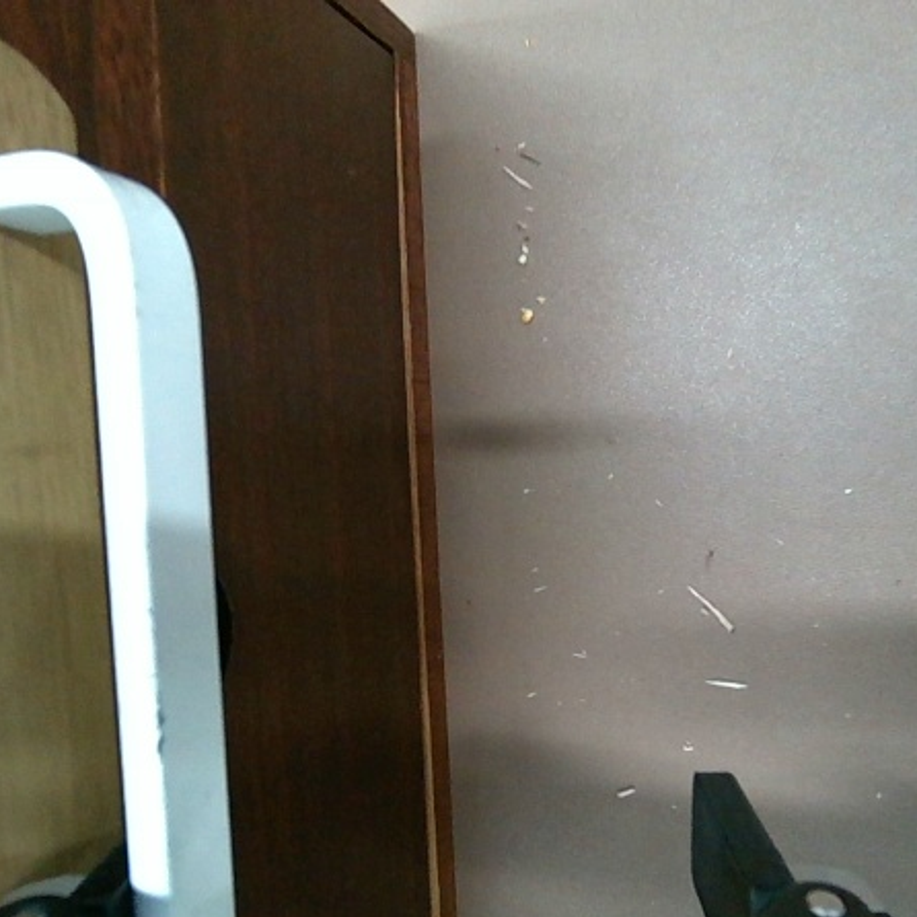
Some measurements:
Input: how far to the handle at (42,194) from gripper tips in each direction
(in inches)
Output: left: 2.1; up: 4.3; back: 1.8
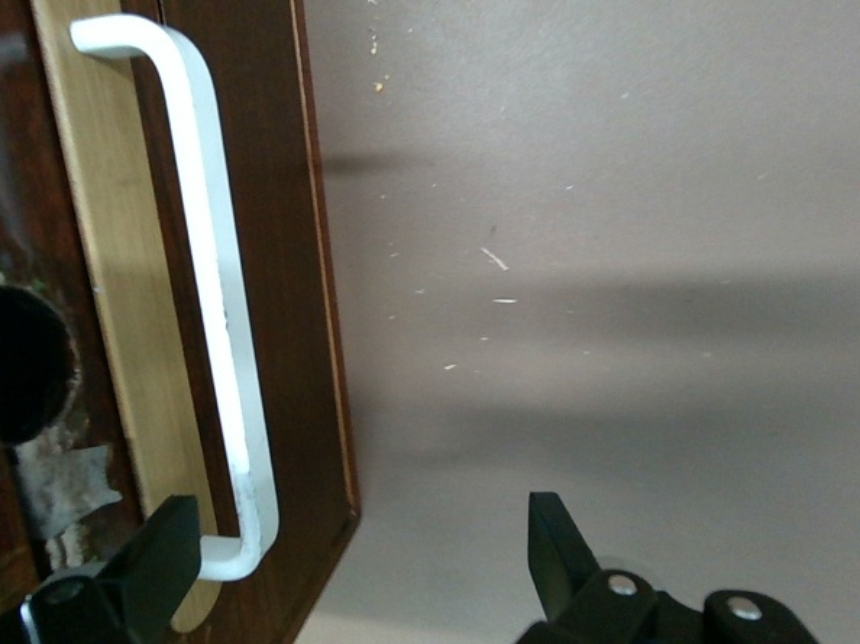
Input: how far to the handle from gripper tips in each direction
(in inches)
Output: left: 2.4; up: 5.1; back: 0.6
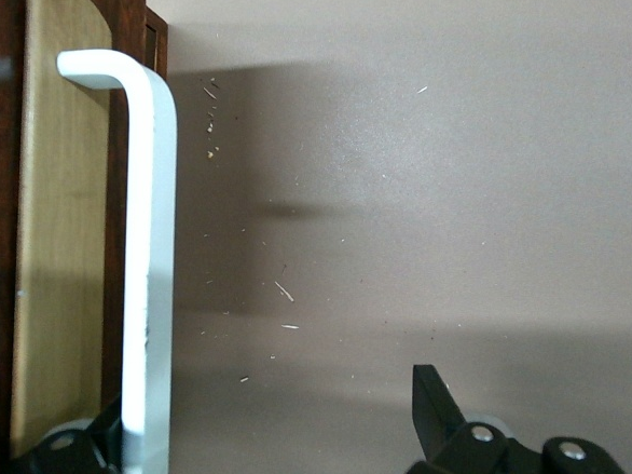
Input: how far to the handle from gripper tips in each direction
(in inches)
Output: left: 2.1; up: 4.3; back: 1.5
